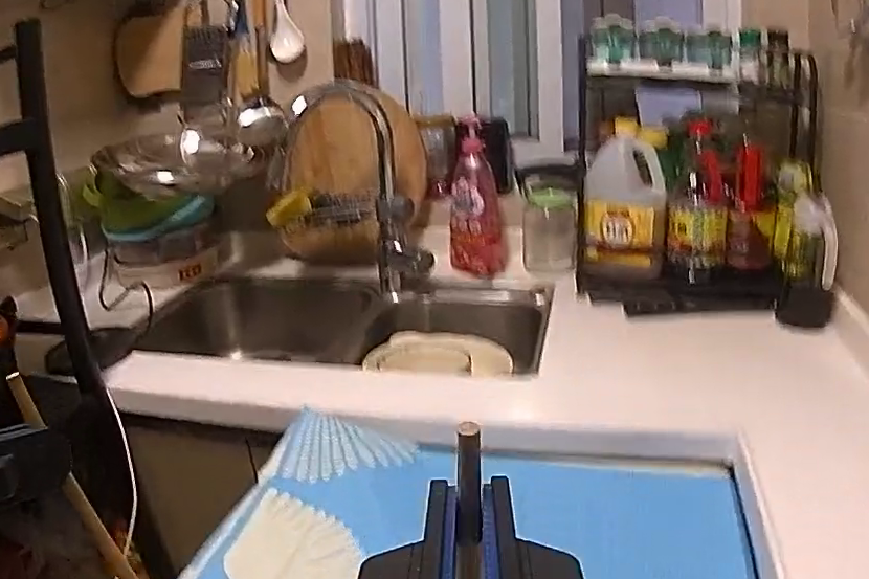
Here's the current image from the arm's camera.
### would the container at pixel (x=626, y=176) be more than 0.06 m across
yes

